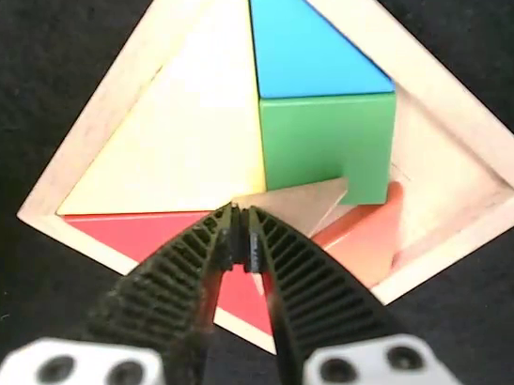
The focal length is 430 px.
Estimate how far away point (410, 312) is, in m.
0.171
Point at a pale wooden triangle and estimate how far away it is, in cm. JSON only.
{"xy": [299, 198], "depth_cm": 12.7}
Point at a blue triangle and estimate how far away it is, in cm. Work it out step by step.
Pixel: (303, 36)
Opposite edges: (259, 88), (324, 18)
Span in pixels = sqrt((324 - 259)^2 + (88 - 18)^2) = 96 px
Physical span: about 2.4 cm
Depth = focal length * physical span / span in pixels = 430 * 2.4 / 96 = 10.8 cm
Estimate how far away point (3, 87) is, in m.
0.121
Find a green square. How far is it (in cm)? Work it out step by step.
Pixel: (327, 143)
Opposite edges: (264, 154), (390, 147)
Span in pixels = sqrt((390 - 264)^2 + (154 - 147)^2) = 126 px
Physical span: about 3.7 cm
Depth = focal length * physical span / span in pixels = 430 * 3.7 / 126 = 12.6 cm
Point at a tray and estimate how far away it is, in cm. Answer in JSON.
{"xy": [130, 83], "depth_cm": 11.8}
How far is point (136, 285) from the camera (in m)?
0.095
